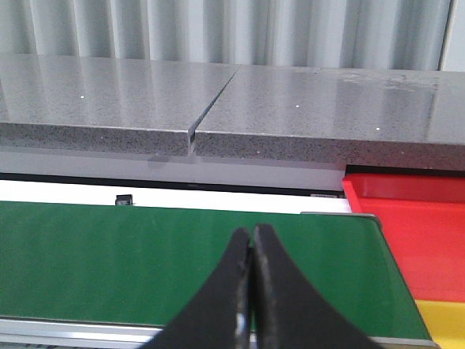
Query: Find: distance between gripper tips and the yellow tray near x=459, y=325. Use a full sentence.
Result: Measured at the fingertips, my distance to the yellow tray near x=459, y=325 is 11.9in.
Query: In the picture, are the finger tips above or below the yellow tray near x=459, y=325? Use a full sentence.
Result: The finger tips appear above the yellow tray near x=459, y=325 in the picture.
